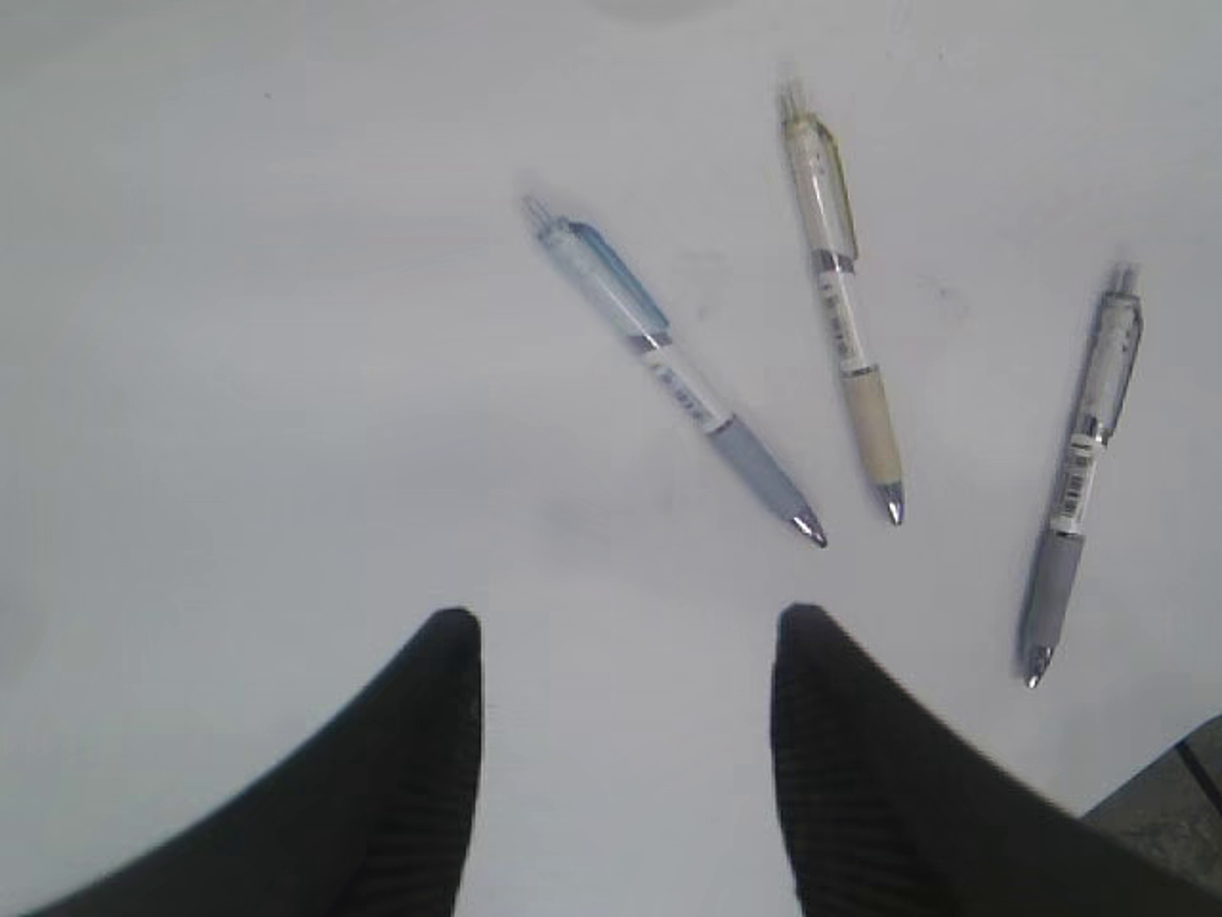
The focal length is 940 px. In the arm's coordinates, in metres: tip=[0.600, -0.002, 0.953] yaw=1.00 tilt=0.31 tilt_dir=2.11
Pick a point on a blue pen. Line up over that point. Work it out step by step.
Blue pen: at (674, 377)
Going straight down, the gripper lands at: (544, 473)
Error right in the image ≈ 0.041 m
Error up in the image ≈ 0.030 m
Image right, in the arm's axes = (cos(yaw), sin(yaw)) = (cos(1.00), sin(1.00)) = (0.540, 0.841)
Image up, in the arm's axes = (-sin(yaw), cos(yaw)) = (-0.841, 0.540)
Move = error right × image right + error up × image up = 0.041 × (0.540, 0.841) + 0.030 × (-0.841, 0.540) = (-0.003, 0.051) m
New position = tip + move = (0.600, -0.002) + (-0.003, 0.051) = (0.597, 0.049) m
Length of the move = √((-0.003)² + 0.051²) = 0.051 m
Lined up before moving (within 0.02 m)? 0.051 ≥ 0.02, so no
